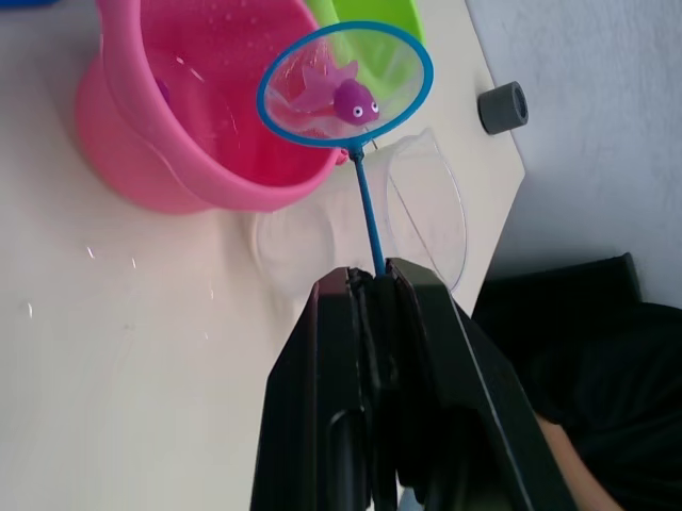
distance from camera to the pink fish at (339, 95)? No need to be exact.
approximately 18 centimetres
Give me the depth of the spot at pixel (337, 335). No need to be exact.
approximately 7 centimetres
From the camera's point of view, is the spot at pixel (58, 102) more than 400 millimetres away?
no
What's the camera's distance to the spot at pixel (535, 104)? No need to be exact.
approximately 68 centimetres
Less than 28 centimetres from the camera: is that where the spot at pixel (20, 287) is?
yes
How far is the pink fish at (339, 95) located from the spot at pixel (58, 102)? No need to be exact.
approximately 13 centimetres
